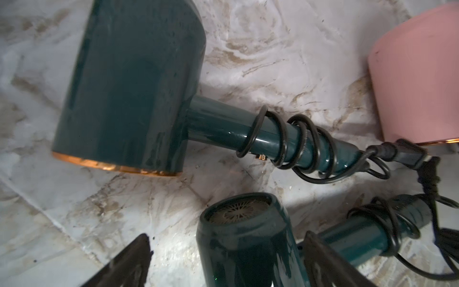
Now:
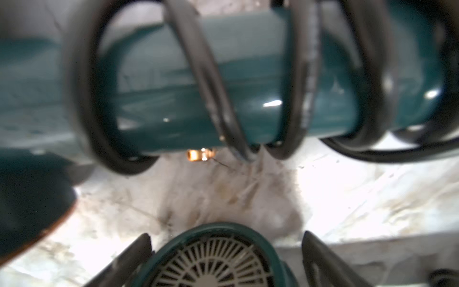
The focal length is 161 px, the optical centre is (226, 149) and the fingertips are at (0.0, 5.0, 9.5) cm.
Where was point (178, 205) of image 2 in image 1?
[218, 193]
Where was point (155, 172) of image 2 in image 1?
[213, 170]
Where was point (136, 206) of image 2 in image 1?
[192, 187]
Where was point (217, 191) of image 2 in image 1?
[242, 190]
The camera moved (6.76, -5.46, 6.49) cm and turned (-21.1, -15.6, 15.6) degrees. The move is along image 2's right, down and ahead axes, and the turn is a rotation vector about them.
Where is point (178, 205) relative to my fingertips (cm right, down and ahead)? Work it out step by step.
Same point in image 1: (218, 193)
Lens distortion: small
Without the rotation = (218, 193) rotated by (21.1, 15.6, -15.6) degrees = (266, 128)
Shift in x = 266 − 178 = 88 px
Pixels from centre = 266 − 226 = 40 px
Depth = (focal length × move right − pixels from centre × move ahead) ÷ shift = (161 × 6.76 − 40 × 6.49) ÷ 88 = (1088.36 − 259.6) ÷ 88 = 828.76 ÷ 88 = 9.4 cm
Right of the camera ≈ -2.8 cm
Down from the camera ≈ 3.1 cm
Offset = (right, down, depth) − fingertips = (-2.8, 3.1, 9.4) − (0.0, 5.0, 9.5) = (-2.8, -1.9, -0.1) cm
Is that point where the fingertips would close? no
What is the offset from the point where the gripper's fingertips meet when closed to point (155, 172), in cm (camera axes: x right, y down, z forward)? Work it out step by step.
Same point in image 1: (213, 170)
Lens distortion: small
Without the rotation = (213, 170) rotated by (21.1, 15.6, -15.6) degrees = (255, 107)
Shift in x = 255 − 155 = 100 px
Pixels from centre = 255 − 226 = 29 px
Depth = (focal length × move right − pixels from centre × move ahead) ÷ shift = (161 × 6.76 − 29 × 6.49) ÷ 100 = (1088.36 − 188.21) ÷ 100 = 900.15 ÷ 100 = 9.0 cm
Right of the camera = (x − centre x) × depth ÷ focal length = (155 − 226) × 9.0 ÷ 161 = -4.0 cm
Down from the camera = (y − centre y) × depth ÷ focal length = (172 − 149) × 9.0 ÷ 161 = 1.3 cm
Offset = (right, down, depth) − fingertips = (-4.0, 1.3, 9.0) − (0.0, 5.0, 9.5) = (-4.0, -3.7, -0.5) cm
Is that point where the fingertips would close? no
